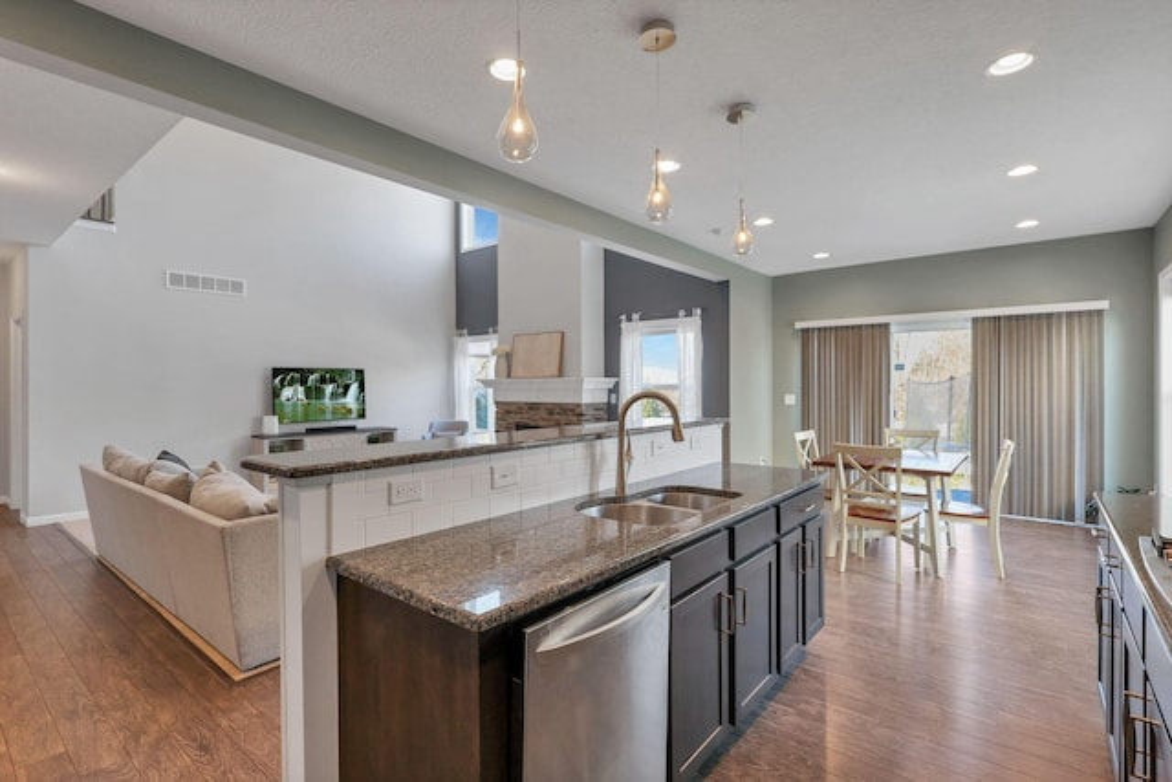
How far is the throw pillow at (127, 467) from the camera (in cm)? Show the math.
Edges: (102, 454), (148, 472)
True size ~ 32.9 cm
Apparent size = sqrt((148 - 102)**2 + (472 - 454)**2) = 49 px
Focal length ~ 570 px
Depth = focal length * true size / apparent size = 570 * 32.9 / 49 = 382.7 cm
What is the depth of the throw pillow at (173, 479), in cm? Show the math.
Edges: (148, 471), (192, 488)
True size ~ 26.4 cm
Apparent size = sqrt((192 - 148)**2 + (488 - 471)**2) = 47 px
Depth = focal length * true size / apparent size = 570 * 26.4 / 47 = 320.2 cm
